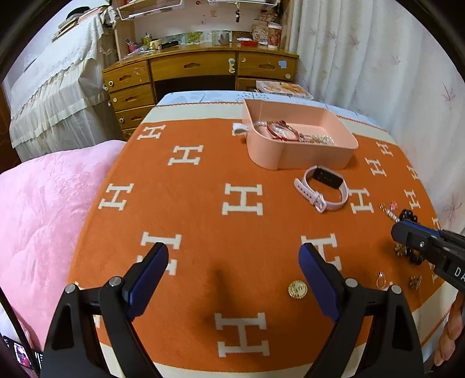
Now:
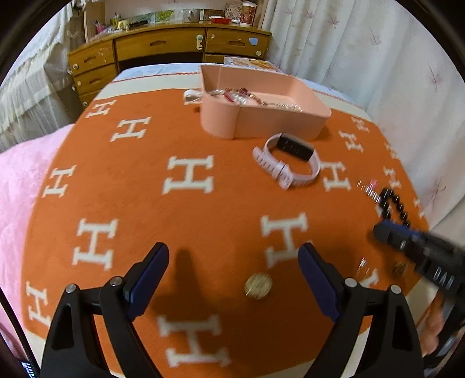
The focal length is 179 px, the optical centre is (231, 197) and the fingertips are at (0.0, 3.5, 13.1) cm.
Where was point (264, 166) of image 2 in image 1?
[304, 193]
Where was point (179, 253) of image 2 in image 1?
[237, 264]
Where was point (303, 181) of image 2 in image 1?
[334, 205]
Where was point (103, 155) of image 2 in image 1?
[161, 177]
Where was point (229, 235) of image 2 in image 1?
[277, 250]
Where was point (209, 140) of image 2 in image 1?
[257, 170]
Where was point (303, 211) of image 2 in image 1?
[333, 231]
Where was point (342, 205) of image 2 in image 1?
[366, 226]
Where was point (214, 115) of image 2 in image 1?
[261, 149]
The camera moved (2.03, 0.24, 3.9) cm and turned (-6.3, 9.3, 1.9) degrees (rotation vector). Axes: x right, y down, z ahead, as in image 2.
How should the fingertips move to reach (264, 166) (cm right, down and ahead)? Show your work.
In image 1: (304, 193)
Lens distortion: small
With the camera's turn undone = (304, 193) rotated by (6.3, -9.3, -1.9) degrees = (272, 172)
Shift in x = 272 - 264 = 8 px, too small to triangulate
Depth by eye ≈ 18.0 cm
Right of the camera = (x - centre x) × depth / focal length = (264 - 231) × 18.0 / 179 = 3.3 cm
Down from the camera = (y - centre y) × depth / focal length = (166 - 197) × 18.0 / 179 = -3.1 cm
From the fingertips = (right, down, depth) - fingertips = (3.3, -3.1, 18.0) - (0.0, 3.5, 13.1) = (3.3, -6.6, 4.9) cm
Between the fingers? no
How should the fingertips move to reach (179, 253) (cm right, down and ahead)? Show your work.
In image 1: (237, 264)
Lens distortion: too large to triangulate
Depth by eye ≈ 13.1 cm
Right of the camera ≈ -4.1 cm
Down from the camera ≈ 4.4 cm
From the fingertips = (right, down, depth) - fingertips = (-4.1, 4.4, 13.1) - (0.0, 3.5, 13.1) = (-4.1, 0.9, 0.0) cm
Between the fingers? maybe
